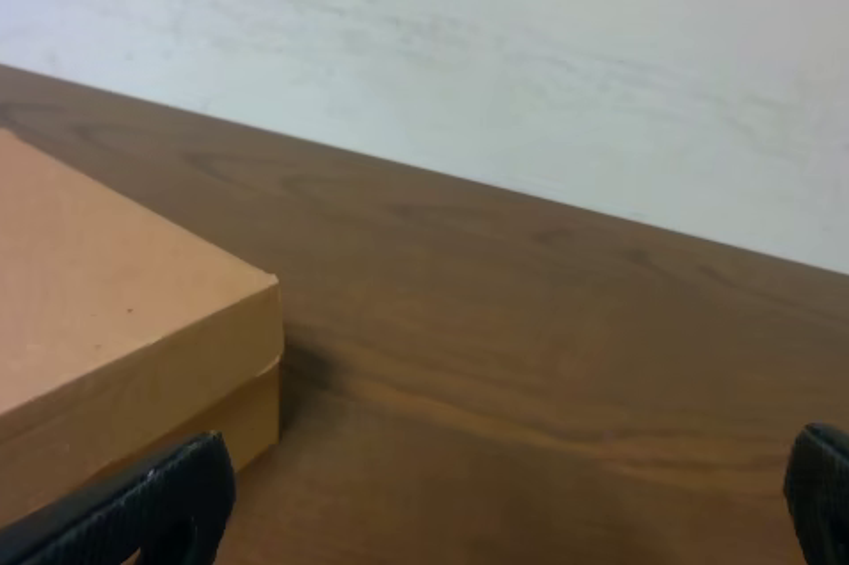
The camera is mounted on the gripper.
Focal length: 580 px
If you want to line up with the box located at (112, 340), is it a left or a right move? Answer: left
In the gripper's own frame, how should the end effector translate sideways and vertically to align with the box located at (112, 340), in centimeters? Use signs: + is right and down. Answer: -13.0, 3.0
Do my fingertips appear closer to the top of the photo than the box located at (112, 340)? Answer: no
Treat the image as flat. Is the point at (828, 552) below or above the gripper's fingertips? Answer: below
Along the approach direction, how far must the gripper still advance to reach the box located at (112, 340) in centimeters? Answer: 8.8
